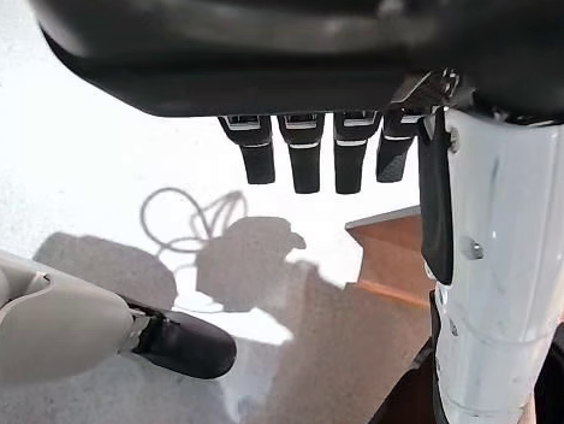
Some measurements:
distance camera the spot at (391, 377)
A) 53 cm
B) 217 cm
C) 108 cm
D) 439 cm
A) 53 cm
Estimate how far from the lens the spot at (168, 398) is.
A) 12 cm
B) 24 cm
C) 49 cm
C) 49 cm
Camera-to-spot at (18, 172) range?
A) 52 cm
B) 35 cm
A) 52 cm
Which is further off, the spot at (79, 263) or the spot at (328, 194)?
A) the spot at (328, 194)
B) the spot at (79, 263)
A) the spot at (328, 194)
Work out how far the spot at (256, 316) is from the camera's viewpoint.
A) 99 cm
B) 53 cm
B) 53 cm
